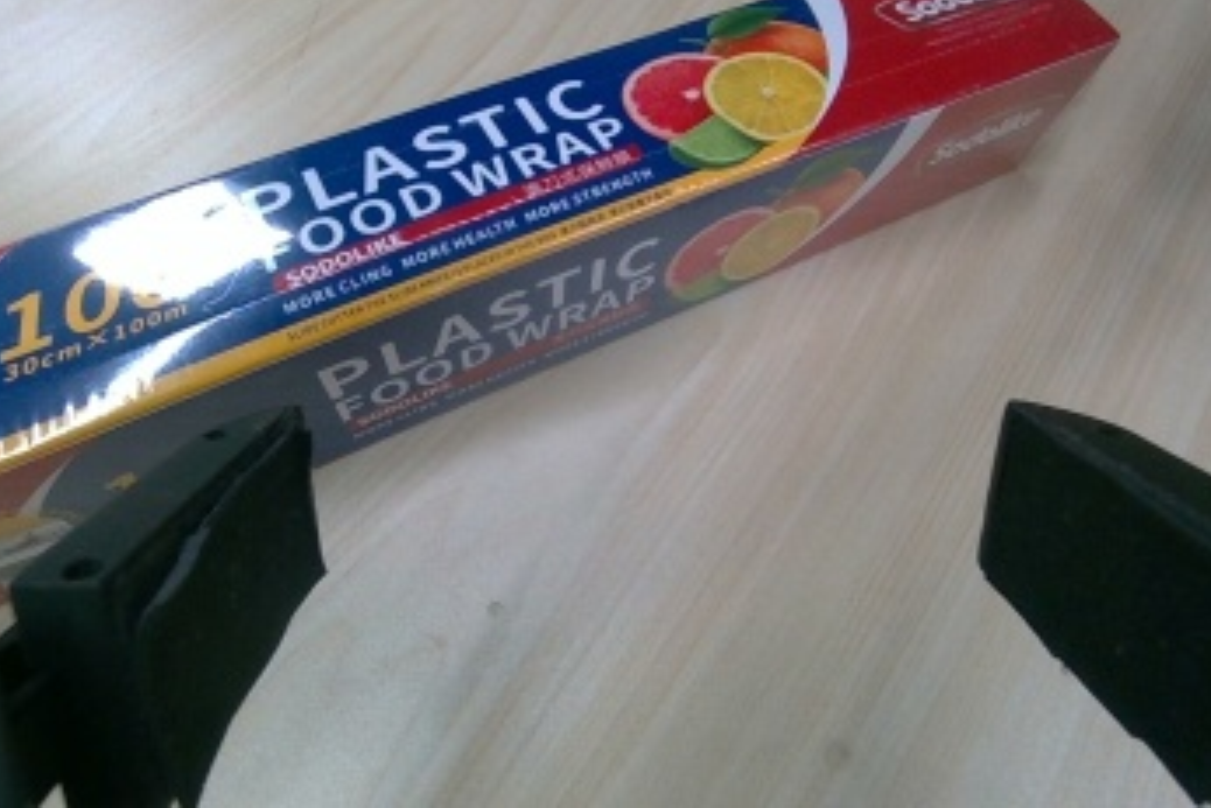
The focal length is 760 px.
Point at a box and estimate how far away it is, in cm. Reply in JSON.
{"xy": [498, 232], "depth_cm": 16.1}
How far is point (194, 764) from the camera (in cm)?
6.7
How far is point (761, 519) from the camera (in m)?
0.190
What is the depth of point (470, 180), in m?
0.166
